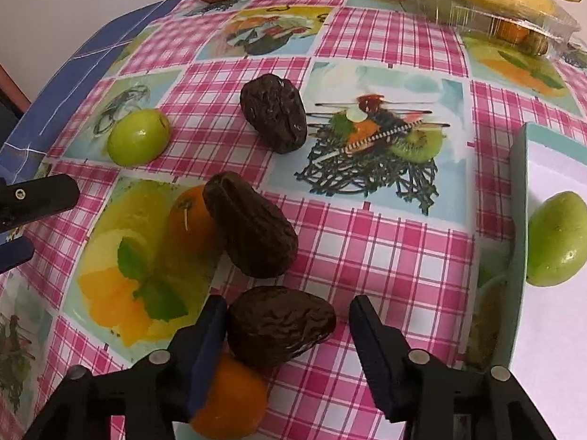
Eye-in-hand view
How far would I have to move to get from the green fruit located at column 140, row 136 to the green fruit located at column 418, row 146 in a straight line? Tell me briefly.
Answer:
About 6.9 inches.
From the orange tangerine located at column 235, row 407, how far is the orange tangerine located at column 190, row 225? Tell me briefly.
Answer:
About 3.2 inches, straight-line.
